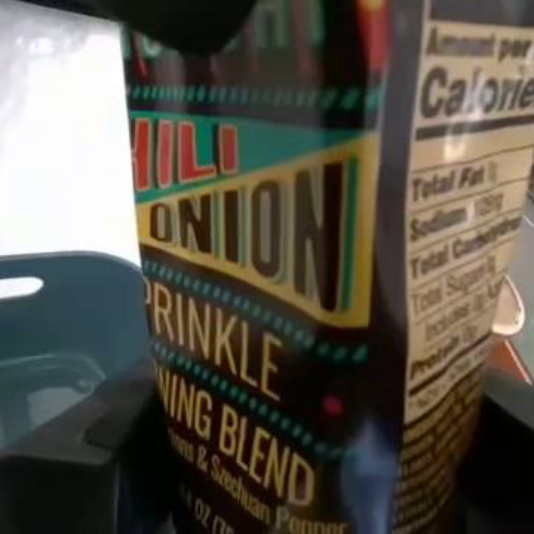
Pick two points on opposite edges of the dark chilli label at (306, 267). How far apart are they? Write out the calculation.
Physical span: about 5.1 cm
Opposite edges: (143, 267), (506, 267)
Apparent span = 506 - 143 = 363 px
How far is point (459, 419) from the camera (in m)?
0.07
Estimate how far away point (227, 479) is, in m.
0.07
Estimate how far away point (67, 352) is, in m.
0.26
